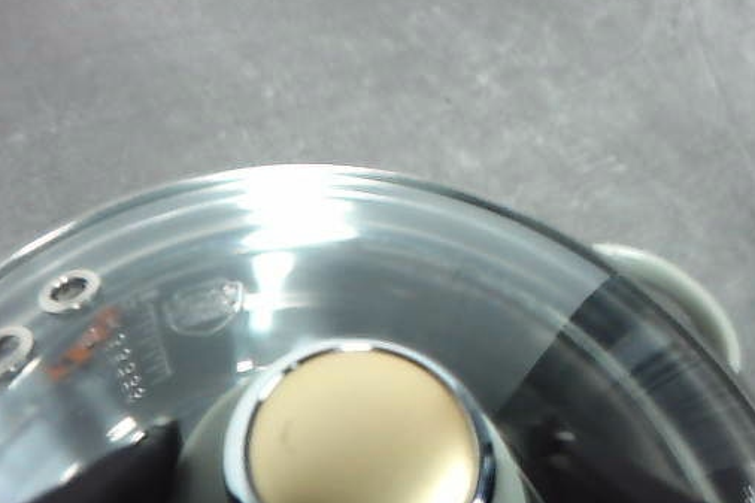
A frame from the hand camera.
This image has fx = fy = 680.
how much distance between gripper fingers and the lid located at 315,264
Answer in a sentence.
The distance separating the lid located at 315,264 from the fingertips is 9.3 centimeters.
